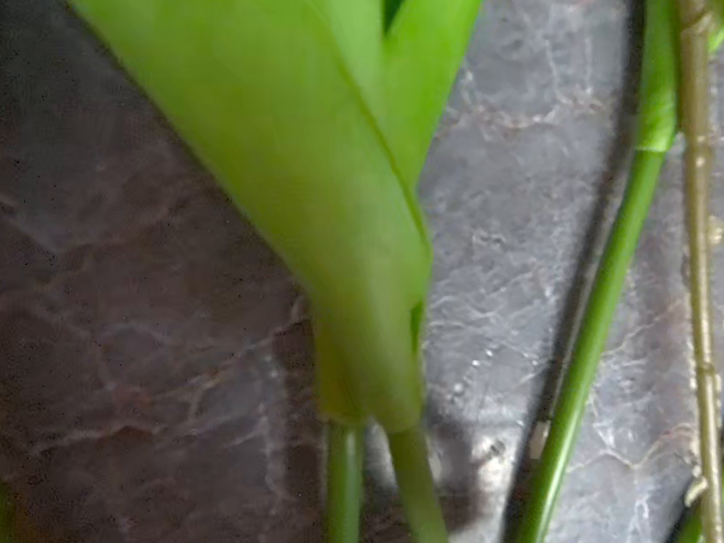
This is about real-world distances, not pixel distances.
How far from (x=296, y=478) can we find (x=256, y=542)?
11 millimetres

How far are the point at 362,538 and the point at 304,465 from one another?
0.055 ft

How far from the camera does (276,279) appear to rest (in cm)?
9.0

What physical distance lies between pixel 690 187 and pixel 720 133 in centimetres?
2.2

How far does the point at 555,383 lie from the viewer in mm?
106

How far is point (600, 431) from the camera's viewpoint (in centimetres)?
11.1

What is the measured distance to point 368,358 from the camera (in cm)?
7.5

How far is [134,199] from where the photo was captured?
0.084 metres

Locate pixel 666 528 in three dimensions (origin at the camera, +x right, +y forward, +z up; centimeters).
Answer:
(6.3, 12.1, -5.0)

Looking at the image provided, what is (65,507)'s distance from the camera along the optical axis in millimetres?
89

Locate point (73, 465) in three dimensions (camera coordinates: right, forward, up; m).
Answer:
(-0.038, 0.089, -0.024)

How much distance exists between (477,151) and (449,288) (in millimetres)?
20

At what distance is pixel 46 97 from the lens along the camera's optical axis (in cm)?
7.9

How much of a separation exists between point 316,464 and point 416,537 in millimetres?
19

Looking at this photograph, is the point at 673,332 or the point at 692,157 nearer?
the point at 692,157

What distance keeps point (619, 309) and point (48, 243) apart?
0.290 feet

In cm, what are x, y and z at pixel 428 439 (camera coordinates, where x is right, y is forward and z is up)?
(1.2, 10.2, -2.6)

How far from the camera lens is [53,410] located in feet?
0.284

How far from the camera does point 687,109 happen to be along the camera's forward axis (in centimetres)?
8.8
